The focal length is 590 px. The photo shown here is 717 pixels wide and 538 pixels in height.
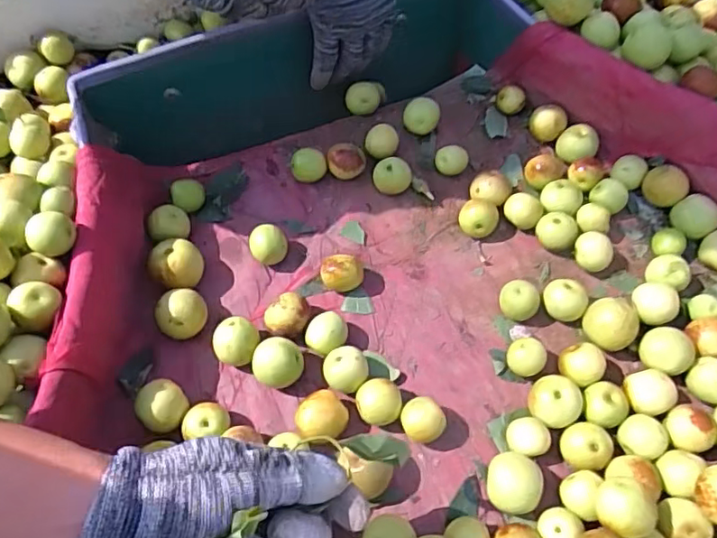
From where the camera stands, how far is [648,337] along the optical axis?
43.6 centimetres

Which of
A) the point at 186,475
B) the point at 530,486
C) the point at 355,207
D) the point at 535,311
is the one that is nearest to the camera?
the point at 186,475

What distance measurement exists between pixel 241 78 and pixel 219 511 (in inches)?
16.69

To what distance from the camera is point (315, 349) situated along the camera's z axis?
449mm

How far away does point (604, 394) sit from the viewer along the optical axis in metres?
0.410

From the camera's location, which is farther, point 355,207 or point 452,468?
point 355,207

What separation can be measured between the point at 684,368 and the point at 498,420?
136mm

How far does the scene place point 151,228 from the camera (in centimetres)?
49.1

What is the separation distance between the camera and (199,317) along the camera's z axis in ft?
1.471

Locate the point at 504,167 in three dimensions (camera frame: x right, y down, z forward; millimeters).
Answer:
(131, -91, 530)

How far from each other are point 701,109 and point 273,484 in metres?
0.410

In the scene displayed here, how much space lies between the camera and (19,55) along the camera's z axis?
0.553 metres

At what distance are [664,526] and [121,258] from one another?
16.55 inches

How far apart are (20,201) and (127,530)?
0.277m

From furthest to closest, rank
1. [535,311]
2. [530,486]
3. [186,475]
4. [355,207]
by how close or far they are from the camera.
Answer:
[355,207] → [535,311] → [530,486] → [186,475]

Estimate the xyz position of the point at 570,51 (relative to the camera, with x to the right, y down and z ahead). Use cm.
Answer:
(17.4, -17.9, 48.5)

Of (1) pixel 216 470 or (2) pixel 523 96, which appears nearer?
(1) pixel 216 470

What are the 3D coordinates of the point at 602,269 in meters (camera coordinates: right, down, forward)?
(0.196, 0.000, 0.477)

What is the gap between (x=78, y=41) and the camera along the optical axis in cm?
60.6

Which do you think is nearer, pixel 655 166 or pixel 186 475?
pixel 186 475

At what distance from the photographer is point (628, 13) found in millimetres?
498

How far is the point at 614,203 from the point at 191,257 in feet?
1.150

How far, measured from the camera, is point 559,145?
20.74 inches
